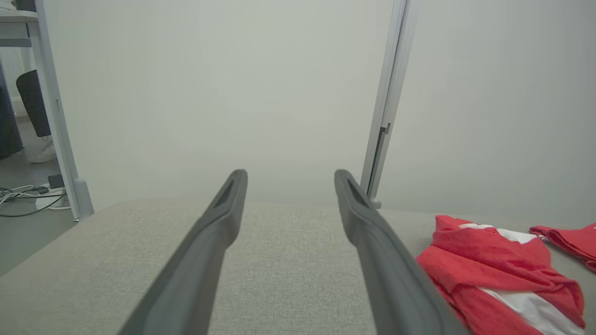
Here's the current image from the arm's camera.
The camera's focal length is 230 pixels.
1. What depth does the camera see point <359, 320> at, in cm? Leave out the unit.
24.0
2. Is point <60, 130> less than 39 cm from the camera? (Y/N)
N.
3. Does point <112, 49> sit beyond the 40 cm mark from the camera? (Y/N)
Y.
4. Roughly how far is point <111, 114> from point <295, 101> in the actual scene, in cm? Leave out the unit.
57.7
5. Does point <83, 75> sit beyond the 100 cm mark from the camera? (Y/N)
N.
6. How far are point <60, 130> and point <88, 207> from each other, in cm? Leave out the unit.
28.8
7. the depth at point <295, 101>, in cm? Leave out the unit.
66.8
